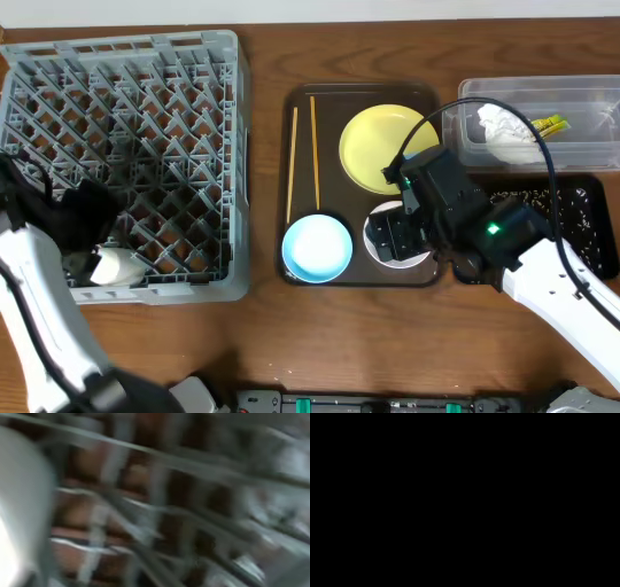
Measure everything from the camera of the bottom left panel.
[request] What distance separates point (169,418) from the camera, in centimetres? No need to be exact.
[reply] About 24 cm.
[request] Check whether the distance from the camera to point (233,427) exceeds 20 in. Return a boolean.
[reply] False
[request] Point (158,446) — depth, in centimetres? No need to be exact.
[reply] About 24 cm.
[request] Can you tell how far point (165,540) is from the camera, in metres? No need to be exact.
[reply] About 0.26 m.
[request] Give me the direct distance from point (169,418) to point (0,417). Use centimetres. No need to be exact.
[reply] About 11 cm.
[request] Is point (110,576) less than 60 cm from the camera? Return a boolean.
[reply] True
